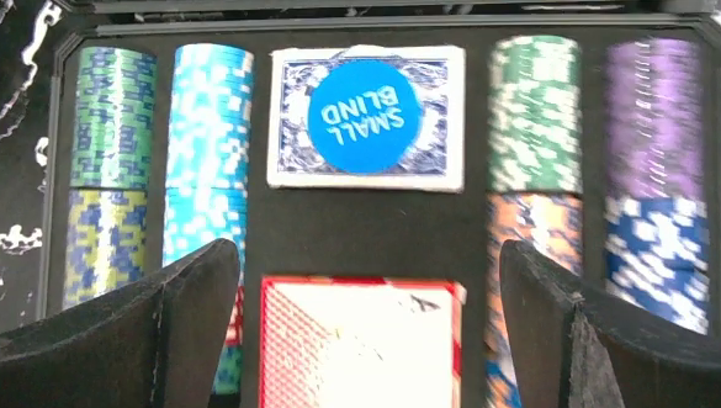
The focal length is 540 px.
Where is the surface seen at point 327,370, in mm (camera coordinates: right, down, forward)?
(-14, 74, 242)

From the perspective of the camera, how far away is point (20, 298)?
0.340 meters

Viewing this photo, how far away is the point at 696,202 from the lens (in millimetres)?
212

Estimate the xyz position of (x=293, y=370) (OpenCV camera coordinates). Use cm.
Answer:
(-3.0, 7.5, 24.5)

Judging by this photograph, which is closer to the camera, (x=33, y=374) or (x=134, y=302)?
(x=33, y=374)

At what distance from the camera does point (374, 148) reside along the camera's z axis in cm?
22.8

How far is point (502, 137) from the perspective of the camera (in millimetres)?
229

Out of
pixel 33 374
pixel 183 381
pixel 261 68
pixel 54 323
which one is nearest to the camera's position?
pixel 33 374

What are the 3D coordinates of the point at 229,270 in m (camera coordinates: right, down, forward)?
(-0.034, 0.018, 0.145)

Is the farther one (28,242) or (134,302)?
(28,242)

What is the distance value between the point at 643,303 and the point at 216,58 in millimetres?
217

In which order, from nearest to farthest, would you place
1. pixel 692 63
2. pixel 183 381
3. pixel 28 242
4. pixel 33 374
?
pixel 33 374, pixel 183 381, pixel 692 63, pixel 28 242

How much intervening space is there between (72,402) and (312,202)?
0.592ft

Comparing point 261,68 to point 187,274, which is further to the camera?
point 261,68

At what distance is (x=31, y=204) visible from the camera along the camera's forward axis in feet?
1.119

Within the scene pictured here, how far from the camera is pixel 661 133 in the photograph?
0.701 ft

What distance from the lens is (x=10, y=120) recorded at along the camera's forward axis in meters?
0.346

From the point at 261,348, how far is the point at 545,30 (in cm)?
19.4

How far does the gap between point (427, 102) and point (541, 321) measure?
0.151 metres

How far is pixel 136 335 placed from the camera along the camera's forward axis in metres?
0.093

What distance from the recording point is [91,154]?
259mm

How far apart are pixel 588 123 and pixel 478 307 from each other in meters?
0.095
